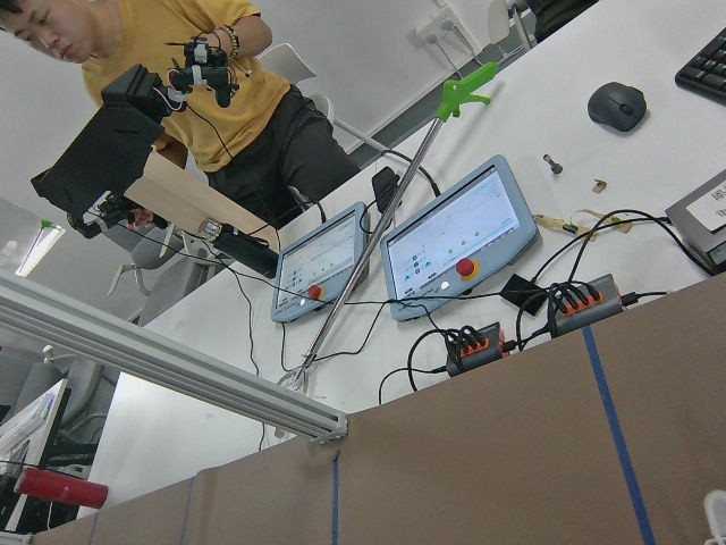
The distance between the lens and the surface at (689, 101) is 0.760 m.
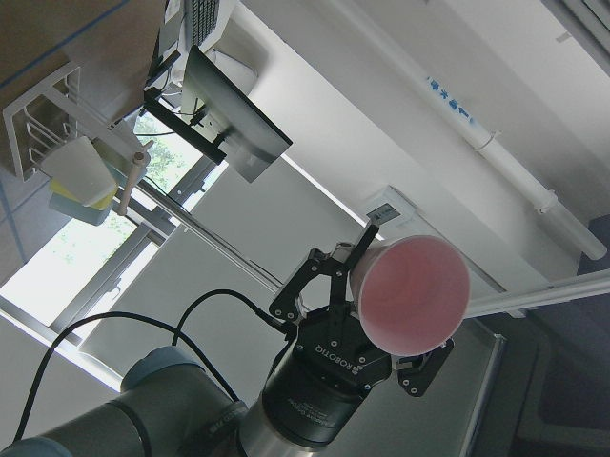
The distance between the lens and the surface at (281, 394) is 0.403 m.
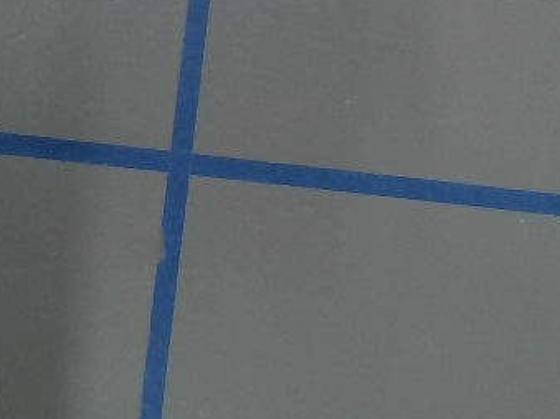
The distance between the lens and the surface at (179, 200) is 0.342 m.
